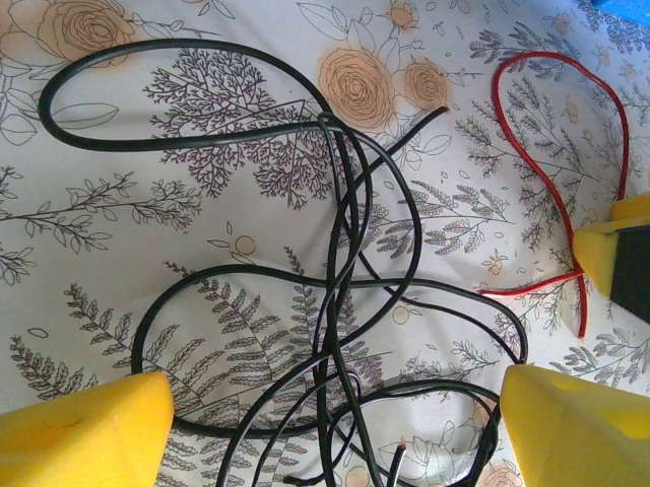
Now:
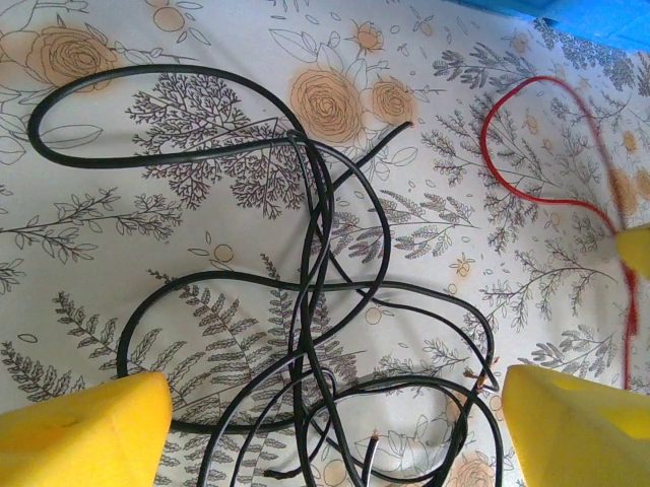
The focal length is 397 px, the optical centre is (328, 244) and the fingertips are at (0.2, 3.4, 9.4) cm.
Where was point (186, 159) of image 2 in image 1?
[207, 143]
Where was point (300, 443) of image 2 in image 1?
[323, 448]
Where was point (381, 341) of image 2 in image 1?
[408, 342]
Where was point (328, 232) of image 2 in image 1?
[356, 225]
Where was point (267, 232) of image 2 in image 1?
[292, 223]
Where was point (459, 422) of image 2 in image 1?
[488, 428]
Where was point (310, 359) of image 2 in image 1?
[335, 361]
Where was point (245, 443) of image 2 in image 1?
[266, 449]
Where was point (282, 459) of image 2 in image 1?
[303, 465]
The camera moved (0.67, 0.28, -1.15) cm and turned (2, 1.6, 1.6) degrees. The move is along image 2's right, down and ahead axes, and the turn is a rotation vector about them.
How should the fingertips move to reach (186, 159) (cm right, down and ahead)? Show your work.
Match in image 1: (207, 143)
Lens distortion: small
Corrected for the turn = (207, 143) rotated by (-2, -1.6, -1.6) degrees = (193, 160)
Disparity in x = 193 − 186 = 7 px, too small to triangulate
Depth by eye ≈ 14.5 cm
Right of the camera = (x − centre x) × depth ÷ focal length = (186 − 328) × 14.5 ÷ 397 = -5.2 cm
Down from the camera = (y − centre y) × depth ÷ focal length = (159 − 244) × 14.5 ÷ 397 = -3.1 cm
From the fingertips = (right, down, depth) − fingertips = (-5.2, -3.1, 14.5) − (0.2, 3.4, 9.4) = (-5.4, -6.5, 5.1) cm
Between the fingers? no
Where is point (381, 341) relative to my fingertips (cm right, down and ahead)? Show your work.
Match in image 1: (408, 342)
Lens distortion: small
Corrected for the turn = (408, 342) rotated by (-2, -1.6, -1.6) degrees = (400, 354)
Disparity in x = 400 − 381 = 19 px
Pixels from centre = 400 − 328 = 72 px
Depth = (focal length × move right − pixels from centre × move ahead) ÷ disparity = (397 × 0.67 − 72 × (-1.15)) ÷ 19 = (265.99 − (-82.8)) ÷ 19 = 348.79 ÷ 19 = 18.4 cm
Right of the camera = (x − centre x) × depth ÷ focal length = (381 − 328) × 18.4 ÷ 397 = 2.5 cm
Down from the camera = (y − centre y) × depth ÷ focal length = (341 − 244) × 18.4 ÷ 397 = 4.5 cm
From the fingertips = (right, down, depth) − fingertips = (2.5, 4.5, 18.4) − (0.2, 3.4, 9.4) = (2.3, 1.1, 9.0) cm
Between the fingers? no
